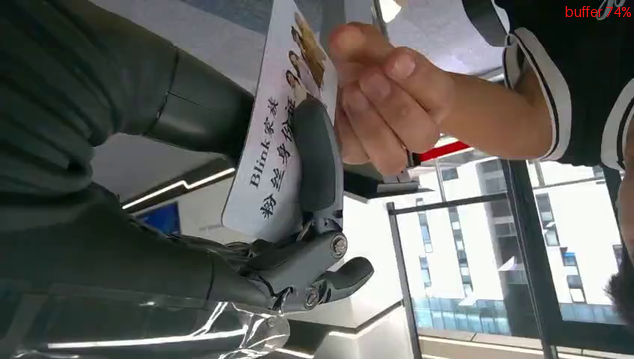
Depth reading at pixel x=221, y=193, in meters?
4.37 m.
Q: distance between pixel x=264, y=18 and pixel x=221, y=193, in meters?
3.04 m.
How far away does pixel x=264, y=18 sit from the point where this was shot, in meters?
1.69 m.
